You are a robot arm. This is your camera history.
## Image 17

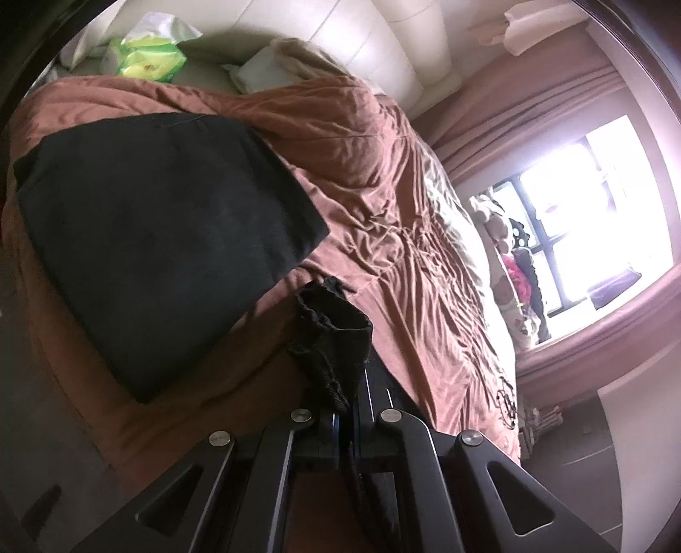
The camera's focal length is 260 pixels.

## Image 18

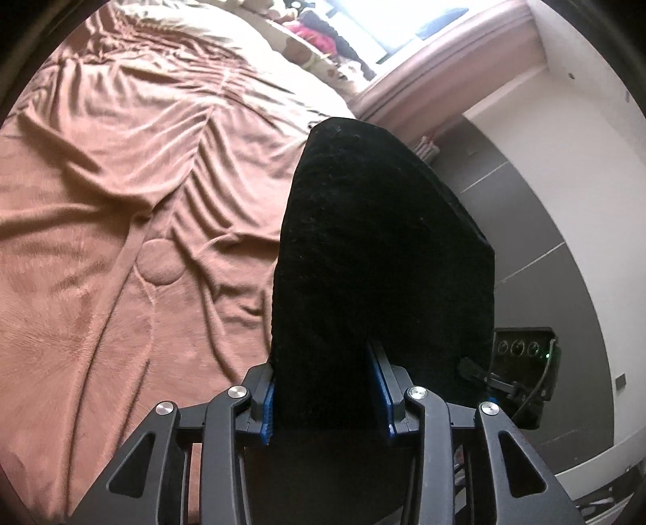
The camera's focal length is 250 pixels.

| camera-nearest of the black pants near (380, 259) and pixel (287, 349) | pixel (287, 349) |
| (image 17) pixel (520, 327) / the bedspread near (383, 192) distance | 1584 millimeters |
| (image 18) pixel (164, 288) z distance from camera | 194 millimeters |
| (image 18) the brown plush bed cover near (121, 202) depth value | 179 millimeters |
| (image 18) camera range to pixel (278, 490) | 79 millimeters |
